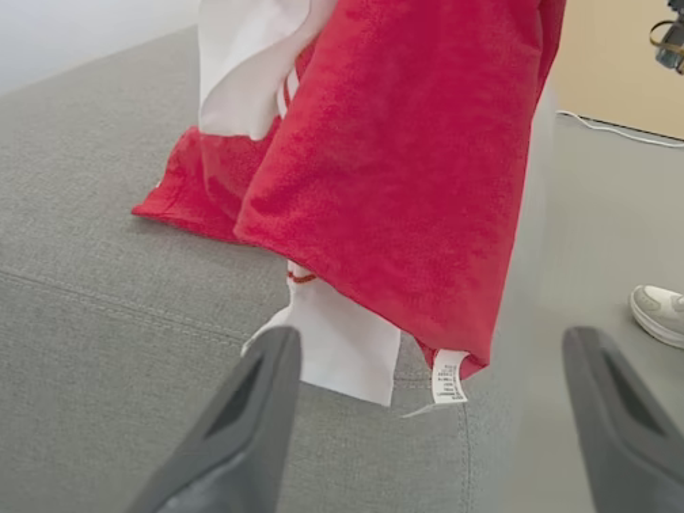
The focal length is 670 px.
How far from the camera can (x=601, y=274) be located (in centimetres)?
119.9

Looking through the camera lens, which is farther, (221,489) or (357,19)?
(357,19)

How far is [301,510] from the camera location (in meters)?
0.444

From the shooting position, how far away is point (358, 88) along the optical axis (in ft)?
0.877

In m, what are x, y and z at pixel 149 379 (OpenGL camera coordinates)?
(-0.118, -0.078, -0.440)

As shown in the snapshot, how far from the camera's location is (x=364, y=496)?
16.78 inches

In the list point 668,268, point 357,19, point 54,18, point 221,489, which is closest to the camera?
point 221,489

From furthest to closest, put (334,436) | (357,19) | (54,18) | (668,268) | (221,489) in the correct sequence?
(668,268), (54,18), (334,436), (357,19), (221,489)

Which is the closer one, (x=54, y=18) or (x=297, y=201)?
(x=297, y=201)

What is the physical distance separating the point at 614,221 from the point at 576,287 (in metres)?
0.329

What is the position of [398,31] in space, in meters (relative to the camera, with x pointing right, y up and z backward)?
(0.022, 0.088, -0.261)

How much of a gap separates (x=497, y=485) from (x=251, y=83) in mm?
323

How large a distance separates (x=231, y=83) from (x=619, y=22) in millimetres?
1831

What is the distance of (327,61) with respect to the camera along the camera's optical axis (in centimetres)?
26.6

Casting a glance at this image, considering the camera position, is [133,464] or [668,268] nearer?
[133,464]

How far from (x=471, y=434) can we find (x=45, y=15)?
2.811 feet

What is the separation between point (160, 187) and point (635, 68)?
175.5 cm

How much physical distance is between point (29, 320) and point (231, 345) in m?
0.135

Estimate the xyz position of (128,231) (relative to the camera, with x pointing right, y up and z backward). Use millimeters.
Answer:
(-141, 16, -471)

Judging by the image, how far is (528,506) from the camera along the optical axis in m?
0.739

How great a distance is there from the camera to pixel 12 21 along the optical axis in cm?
91.6

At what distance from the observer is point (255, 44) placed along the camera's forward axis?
0.282 m

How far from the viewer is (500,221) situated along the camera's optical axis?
0.949 feet
